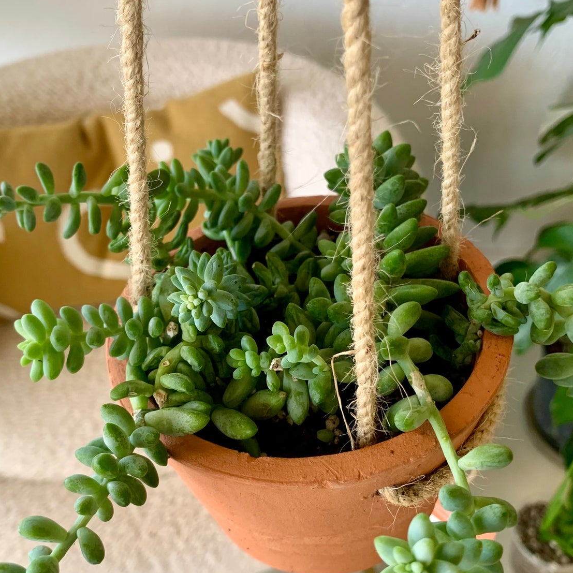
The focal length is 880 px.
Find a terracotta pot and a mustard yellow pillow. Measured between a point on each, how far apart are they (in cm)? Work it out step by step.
Terracotta pot: pixel (337, 483), depth ≈ 43.4 cm
Mustard yellow pillow: pixel (60, 146), depth ≈ 97.8 cm
Offset across the image ≈ 38.6 cm
Depth offset = 97.8 − 43.4 = 54.4 cm
Distance = √(offset across the image² + depth offset²) = √(38.6² + 54.4²) = 66.7 cm
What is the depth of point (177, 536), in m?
0.857
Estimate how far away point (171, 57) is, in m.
1.005
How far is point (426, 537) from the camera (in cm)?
37.4
